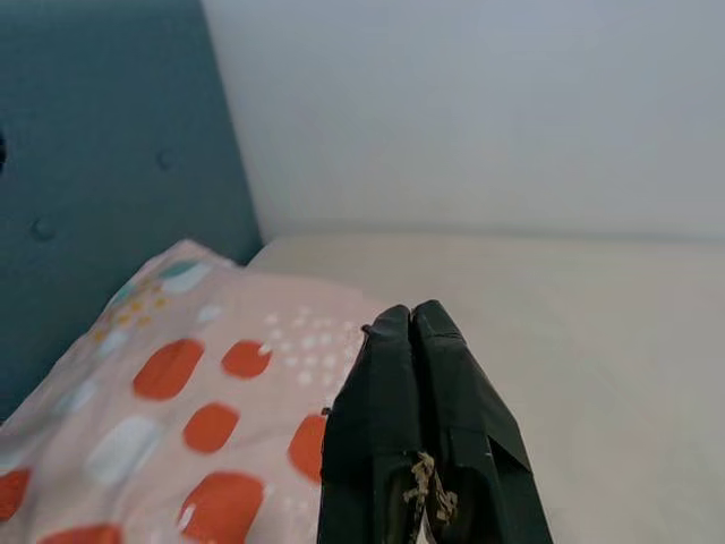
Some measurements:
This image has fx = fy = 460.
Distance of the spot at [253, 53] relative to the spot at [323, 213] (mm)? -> roughly 303 mm
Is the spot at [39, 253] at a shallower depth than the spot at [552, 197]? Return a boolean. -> true
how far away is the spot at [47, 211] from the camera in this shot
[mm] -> roughly 465 mm
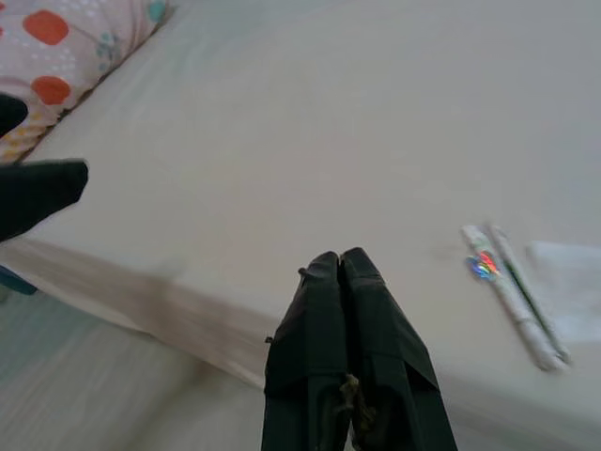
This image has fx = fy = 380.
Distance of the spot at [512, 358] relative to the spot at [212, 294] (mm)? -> roughly 298 mm
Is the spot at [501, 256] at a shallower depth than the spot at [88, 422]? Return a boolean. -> true
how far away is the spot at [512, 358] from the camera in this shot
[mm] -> roughly 326 mm
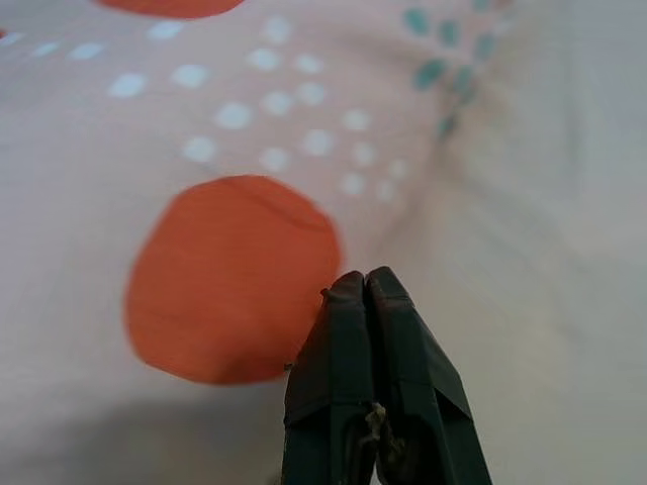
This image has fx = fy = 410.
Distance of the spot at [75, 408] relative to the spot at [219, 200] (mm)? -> roughly 62 mm
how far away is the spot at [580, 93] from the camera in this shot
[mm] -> roughly 225 mm
